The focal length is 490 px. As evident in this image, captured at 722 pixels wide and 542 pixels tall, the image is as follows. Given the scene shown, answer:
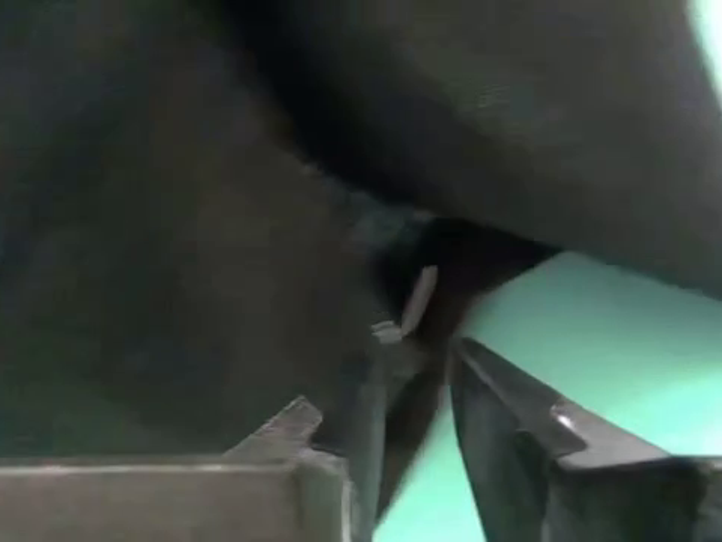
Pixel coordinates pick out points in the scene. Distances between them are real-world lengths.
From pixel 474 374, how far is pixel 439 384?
9.6cm

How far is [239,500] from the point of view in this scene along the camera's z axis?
3.6cm

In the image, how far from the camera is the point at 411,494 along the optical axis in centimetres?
16.7

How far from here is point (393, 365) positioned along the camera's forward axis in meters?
0.180

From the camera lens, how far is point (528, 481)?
6.4cm

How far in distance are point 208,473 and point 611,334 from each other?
0.571 feet

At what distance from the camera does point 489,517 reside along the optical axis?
0.079 meters

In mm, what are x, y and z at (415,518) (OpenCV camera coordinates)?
(18, 83, 161)

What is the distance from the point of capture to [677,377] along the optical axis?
0.531 feet

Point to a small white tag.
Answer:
(414,301)

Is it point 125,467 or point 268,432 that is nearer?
point 125,467

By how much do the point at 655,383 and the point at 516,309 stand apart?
2.08 inches

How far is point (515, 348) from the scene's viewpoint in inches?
7.24

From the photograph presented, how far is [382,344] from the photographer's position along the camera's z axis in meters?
0.179

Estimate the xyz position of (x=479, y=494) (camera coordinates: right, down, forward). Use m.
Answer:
(0.021, 0.039, 0.085)

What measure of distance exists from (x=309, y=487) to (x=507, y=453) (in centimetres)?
4.2

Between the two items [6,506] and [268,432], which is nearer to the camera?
[6,506]

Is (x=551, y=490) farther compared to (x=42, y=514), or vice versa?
(x=551, y=490)
